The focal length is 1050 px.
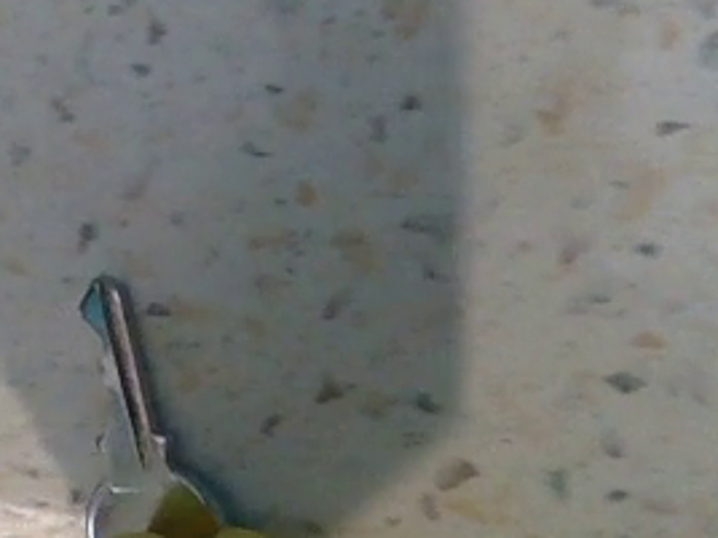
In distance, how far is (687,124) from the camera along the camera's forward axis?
0.09m

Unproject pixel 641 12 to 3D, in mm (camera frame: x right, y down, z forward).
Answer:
(21, -20, 84)

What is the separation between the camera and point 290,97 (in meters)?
0.09

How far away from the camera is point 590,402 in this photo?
9.1 cm

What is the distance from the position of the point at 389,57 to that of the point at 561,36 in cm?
1.3

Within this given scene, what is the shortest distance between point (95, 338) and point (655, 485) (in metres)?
0.05

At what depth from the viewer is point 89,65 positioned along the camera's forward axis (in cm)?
8.7

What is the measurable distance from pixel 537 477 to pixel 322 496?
0.059ft

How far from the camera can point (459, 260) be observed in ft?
0.29

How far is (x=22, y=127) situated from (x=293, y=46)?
0.082ft

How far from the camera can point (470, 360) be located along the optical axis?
91 mm

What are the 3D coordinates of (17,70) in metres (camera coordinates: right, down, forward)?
(-0.030, -0.017, 0.088)

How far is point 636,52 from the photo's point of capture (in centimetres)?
8.5

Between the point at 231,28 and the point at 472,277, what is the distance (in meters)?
0.03

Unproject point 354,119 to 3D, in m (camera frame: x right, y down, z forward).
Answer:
(-0.001, -0.012, 0.087)

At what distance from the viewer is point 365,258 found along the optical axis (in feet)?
0.29

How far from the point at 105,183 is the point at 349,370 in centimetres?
2.7

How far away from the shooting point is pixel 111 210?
0.295ft
